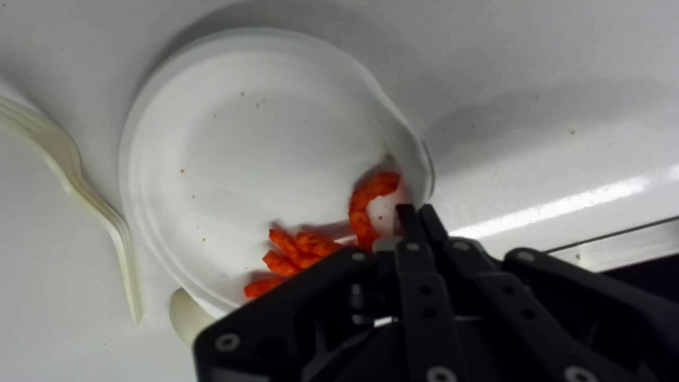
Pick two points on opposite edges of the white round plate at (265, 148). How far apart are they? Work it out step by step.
Actual span ≈ 9.0 cm
Edge pixels: (199, 43), (301, 224)
Apparent span = √((301 - 199)² + (224 - 43)²) = 208 px
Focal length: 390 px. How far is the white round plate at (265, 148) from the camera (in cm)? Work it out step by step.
Depth = focal length · actual span / apparent span = 390 · 9.0 / 208 = 16.9 cm
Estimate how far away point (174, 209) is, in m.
0.194
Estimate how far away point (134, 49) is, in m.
0.174
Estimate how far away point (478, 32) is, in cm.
15.4
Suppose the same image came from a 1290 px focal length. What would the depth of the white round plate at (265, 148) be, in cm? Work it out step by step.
Depth = focal length · actual span / apparent span = 1290 · 9.0 / 208 = 55.8 cm
